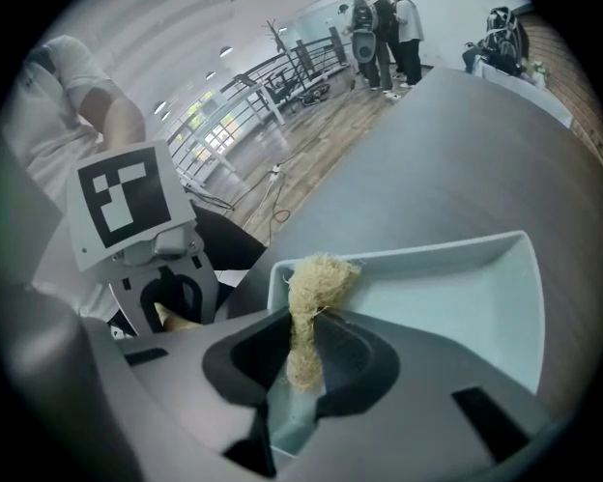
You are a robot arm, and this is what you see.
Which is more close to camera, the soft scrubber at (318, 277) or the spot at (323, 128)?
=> the soft scrubber at (318, 277)
